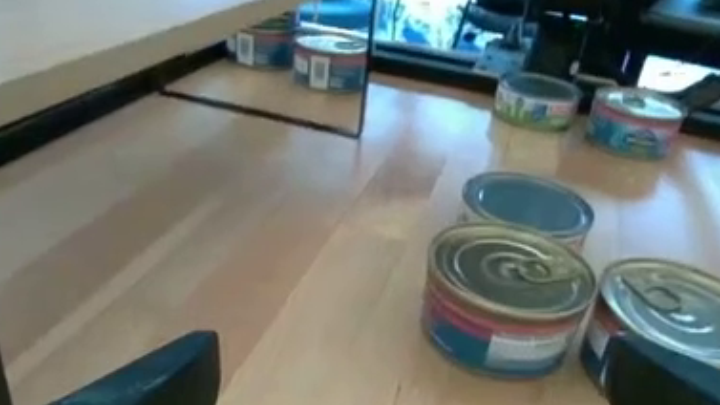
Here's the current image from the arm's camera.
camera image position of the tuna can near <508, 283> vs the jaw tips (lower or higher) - higher
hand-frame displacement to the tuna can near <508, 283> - right by 6.2 centimetres, down by 6.0 centimetres, forward by 18.0 centimetres
